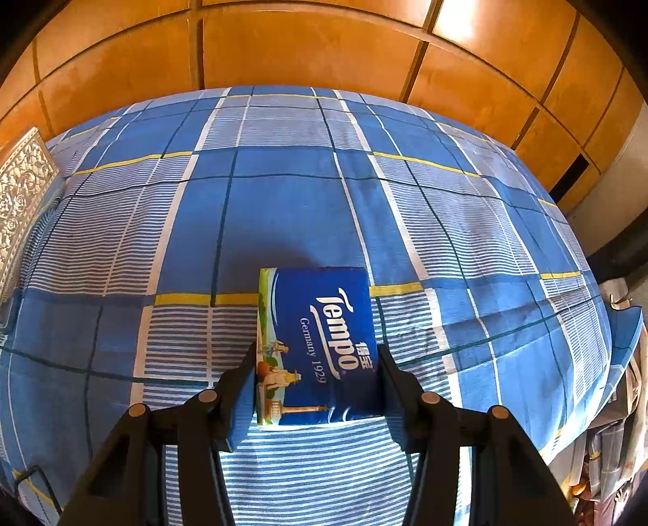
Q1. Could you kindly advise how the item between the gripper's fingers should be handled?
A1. Grip it gently to avoid crushing it.

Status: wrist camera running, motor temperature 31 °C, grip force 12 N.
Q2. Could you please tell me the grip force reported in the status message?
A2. 12 N

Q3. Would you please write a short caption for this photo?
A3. A robot gripper reaches for a small printed pack on a checked blue cloth.

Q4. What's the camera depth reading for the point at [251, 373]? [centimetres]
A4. 8.6

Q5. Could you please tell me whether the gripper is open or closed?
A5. The gripper is open, with its fingers spread apart on either side of a small pack.

